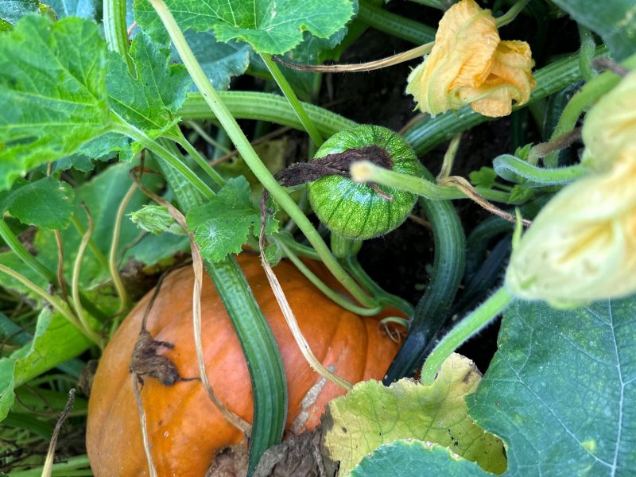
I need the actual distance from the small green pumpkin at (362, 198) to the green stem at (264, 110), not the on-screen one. Approximately 11.0 cm
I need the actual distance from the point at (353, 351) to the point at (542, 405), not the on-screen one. Approximately 15.1 cm
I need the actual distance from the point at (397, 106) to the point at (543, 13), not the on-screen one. Approximately 19.5 cm
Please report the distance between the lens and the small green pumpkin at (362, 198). Approximately 63.3 cm
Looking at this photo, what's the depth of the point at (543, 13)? Approximately 73.4 cm
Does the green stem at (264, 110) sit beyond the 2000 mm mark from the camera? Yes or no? No
